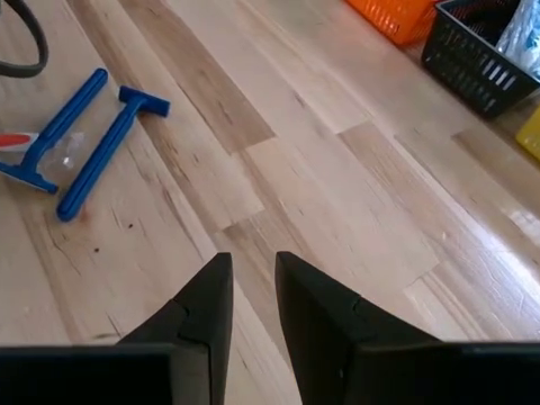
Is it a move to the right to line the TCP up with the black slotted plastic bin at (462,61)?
Yes
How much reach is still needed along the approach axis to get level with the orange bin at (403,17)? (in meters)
0.278
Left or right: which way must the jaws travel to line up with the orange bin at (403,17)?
right
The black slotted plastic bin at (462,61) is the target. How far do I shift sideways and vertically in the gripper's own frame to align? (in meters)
0.192 right, 0.060 up
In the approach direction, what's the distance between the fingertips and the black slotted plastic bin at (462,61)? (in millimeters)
234
